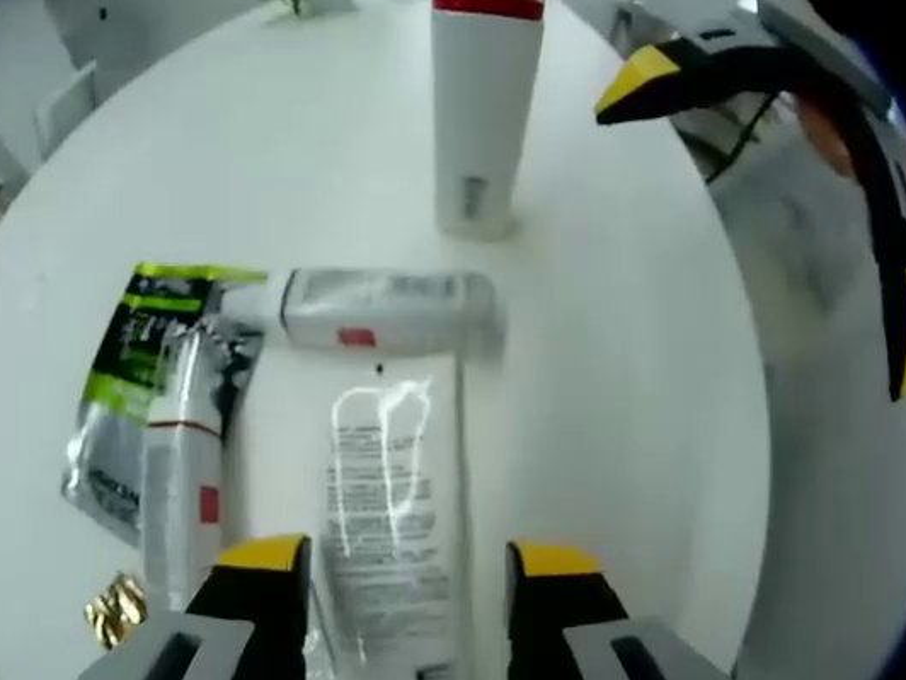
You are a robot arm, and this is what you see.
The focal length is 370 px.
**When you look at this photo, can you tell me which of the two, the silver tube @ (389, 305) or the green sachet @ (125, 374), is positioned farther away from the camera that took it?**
The green sachet

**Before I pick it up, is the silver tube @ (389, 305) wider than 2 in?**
No

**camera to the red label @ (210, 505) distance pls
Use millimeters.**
123 mm

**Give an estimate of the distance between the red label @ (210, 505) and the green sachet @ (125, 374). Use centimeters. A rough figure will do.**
10 cm

